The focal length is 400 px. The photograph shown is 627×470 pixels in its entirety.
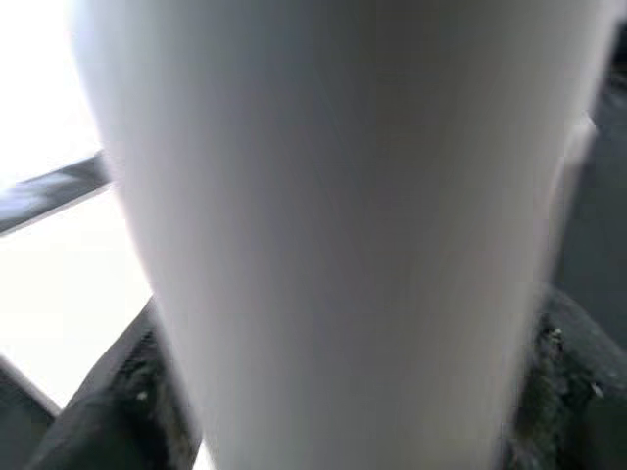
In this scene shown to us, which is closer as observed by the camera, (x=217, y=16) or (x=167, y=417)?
(x=217, y=16)

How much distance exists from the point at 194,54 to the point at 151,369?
0.155ft

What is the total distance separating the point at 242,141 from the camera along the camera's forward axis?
4.2 cm

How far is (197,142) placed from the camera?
0.044 m

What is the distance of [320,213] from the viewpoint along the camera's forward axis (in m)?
0.044

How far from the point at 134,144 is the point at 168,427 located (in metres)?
0.046

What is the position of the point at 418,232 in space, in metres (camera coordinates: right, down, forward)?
(0.012, 0.000, 0.046)

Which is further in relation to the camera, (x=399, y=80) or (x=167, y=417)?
(x=167, y=417)

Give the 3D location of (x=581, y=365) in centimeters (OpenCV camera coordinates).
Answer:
(4.0, 2.0, 5.9)

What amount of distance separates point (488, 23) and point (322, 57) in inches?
0.63

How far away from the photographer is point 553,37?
0.041 m

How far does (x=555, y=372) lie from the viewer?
61mm

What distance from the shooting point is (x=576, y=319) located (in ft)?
0.199

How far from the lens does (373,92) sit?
3.9cm

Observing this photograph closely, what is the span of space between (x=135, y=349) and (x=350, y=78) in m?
0.053

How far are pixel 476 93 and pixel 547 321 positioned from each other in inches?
1.55

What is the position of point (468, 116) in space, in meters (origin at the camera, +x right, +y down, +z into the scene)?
(0.016, -0.012, 0.041)

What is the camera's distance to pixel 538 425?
64mm

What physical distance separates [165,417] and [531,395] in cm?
6.0

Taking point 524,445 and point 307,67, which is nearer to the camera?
point 307,67

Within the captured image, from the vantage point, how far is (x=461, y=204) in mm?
45
